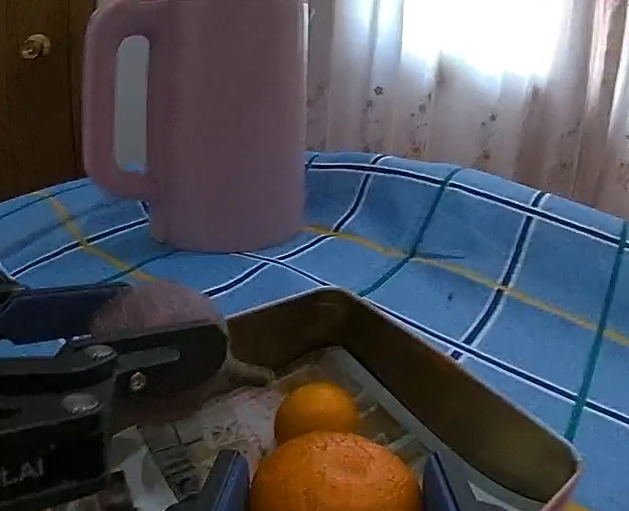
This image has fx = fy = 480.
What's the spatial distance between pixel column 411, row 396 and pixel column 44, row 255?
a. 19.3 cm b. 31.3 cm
b
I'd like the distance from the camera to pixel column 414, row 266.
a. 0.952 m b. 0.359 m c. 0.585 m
b
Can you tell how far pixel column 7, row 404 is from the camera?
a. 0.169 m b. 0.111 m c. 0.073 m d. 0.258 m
c
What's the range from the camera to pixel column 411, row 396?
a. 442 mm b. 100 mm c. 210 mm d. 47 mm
c
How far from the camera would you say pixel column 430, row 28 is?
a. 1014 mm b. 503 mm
a
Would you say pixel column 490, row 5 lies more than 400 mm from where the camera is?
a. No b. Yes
b
